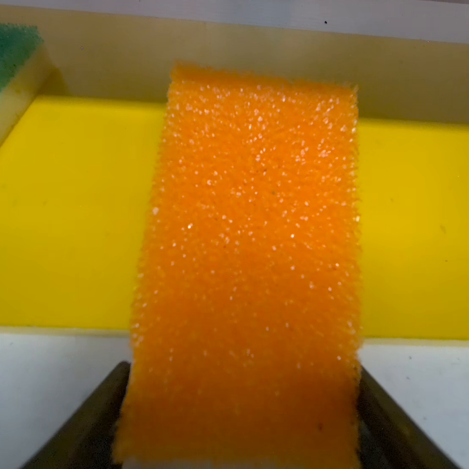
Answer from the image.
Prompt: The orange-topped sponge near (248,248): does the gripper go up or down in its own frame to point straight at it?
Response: up

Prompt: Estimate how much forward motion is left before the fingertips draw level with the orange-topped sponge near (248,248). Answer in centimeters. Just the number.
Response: 1.1

